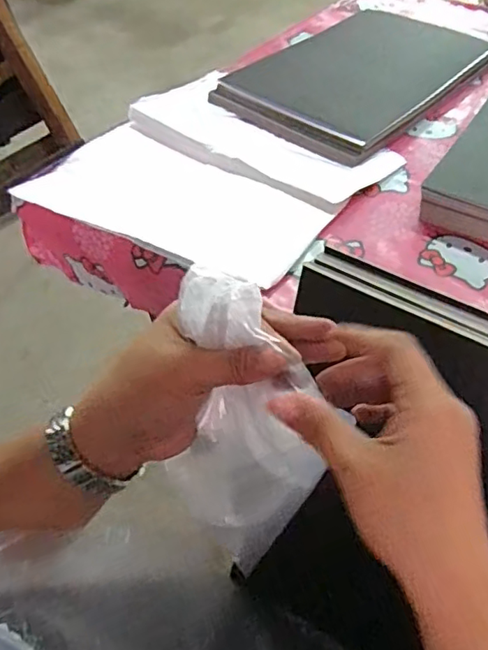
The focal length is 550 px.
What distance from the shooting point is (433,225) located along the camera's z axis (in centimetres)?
58.4

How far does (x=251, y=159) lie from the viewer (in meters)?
0.69

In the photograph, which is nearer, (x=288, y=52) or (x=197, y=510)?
(x=197, y=510)

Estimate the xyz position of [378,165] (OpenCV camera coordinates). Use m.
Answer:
(0.172, -0.201, 0.673)

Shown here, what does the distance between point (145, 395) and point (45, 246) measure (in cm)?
45.1

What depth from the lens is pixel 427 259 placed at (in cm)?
55.5

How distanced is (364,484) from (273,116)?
0.60 meters

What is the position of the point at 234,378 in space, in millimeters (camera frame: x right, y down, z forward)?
(-2, 30, 317)

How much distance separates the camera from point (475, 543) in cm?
23.9

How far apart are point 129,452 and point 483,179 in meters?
0.47

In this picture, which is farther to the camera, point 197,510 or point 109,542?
point 197,510

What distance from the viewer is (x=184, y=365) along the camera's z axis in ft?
1.04

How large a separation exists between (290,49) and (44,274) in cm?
104.9

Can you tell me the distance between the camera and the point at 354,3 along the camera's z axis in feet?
3.34

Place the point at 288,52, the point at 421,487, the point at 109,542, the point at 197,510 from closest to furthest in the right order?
1. the point at 421,487
2. the point at 109,542
3. the point at 197,510
4. the point at 288,52

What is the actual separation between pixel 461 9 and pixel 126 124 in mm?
737

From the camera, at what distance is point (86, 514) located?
1.217 ft

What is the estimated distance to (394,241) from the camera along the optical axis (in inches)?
22.75

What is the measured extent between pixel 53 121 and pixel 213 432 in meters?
1.83

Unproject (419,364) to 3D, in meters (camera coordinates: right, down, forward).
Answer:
(0.089, 0.020, 0.267)

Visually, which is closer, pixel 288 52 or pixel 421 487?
pixel 421 487

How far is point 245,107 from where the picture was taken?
0.76m

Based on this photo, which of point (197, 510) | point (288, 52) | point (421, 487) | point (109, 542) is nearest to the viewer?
point (421, 487)
